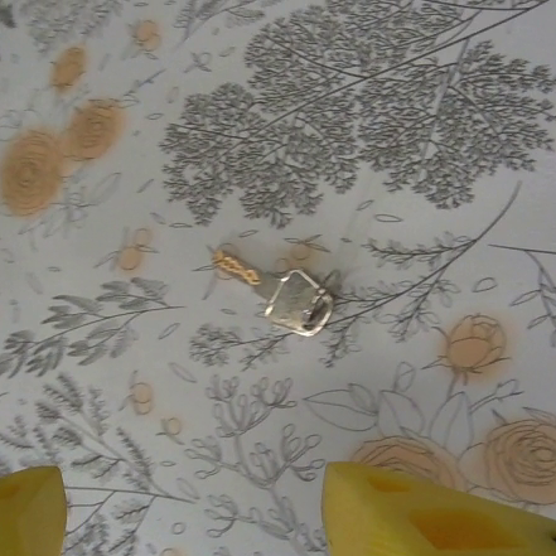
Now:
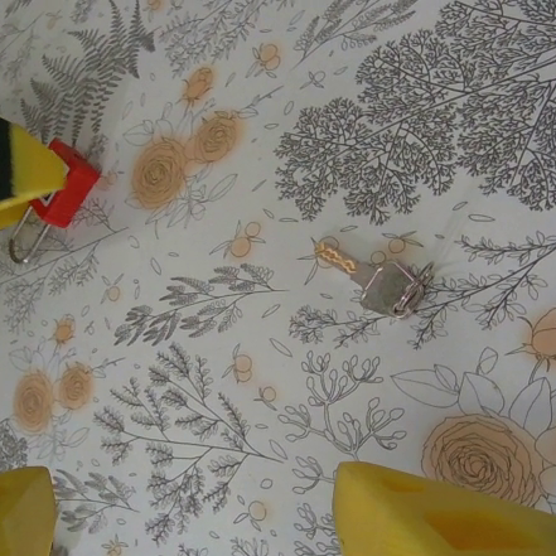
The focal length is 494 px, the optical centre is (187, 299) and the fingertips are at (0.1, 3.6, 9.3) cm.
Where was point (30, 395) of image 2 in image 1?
out of view
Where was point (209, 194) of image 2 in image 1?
[90, 198]
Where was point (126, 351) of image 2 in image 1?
[8, 384]
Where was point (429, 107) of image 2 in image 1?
[325, 94]
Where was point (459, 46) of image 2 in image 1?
[353, 24]
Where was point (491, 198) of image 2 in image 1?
[396, 196]
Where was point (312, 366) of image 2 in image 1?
[218, 392]
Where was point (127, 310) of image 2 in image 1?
[6, 337]
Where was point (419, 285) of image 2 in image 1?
[327, 295]
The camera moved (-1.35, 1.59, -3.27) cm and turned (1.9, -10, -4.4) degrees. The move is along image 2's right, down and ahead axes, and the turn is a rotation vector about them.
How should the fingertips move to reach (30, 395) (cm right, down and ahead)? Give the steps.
Match in image 1: out of view, so can't triangulate
Estimated depth ≈ 33.5 cm
Right of the camera = (x - centre x) × depth / focal length = (30 - 187) × 33.5 / 494 = -10.6 cm
Down from the camera = (y - centre y) × depth / focal length = (395 - 299) × 33.5 / 494 = 6.5 cm
From the fingertips = (right, down, depth) - fingertips = (-10.6, 6.5, 33.5) - (0.1, 3.6, 9.3) = (-10.7, 2.9, 24.2) cm
Between the fingers? no
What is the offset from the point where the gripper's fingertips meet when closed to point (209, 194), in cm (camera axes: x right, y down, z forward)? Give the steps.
Match in image 1: (90, 198)
Lens distortion: small
Corrected for the turn = (90, 198) rotated by (-1.9, 10, 4.4) degrees = (185, 213)
Disparity in x = 185 - 209 = -24 px
Pixels from centre = 185 - 187 = -2 px
Depth = (focal length × move right - pixels from centre × move ahead) / disparity = (494 × (-1.35) - (-2) × (-3.27)) / (-24) = (-666.9 - 6.54) / (-24) = -673.44 / (-24) = 28.1 cm
Right of the camera = (x - centre x) × depth / focal length = (209 - 187) × 28.1 / 494 = 1.3 cm
Down from the camera = (y - centre y) × depth / focal length = (194 - 299) × 28.1 / 494 = -6.0 cm
From the fingertips = (right, down, depth) - fingertips = (1.3, -6.0, 28.1) - (0.1, 3.6, 9.3) = (1.2, -9.6, 18.8) cm
Between the fingers? no
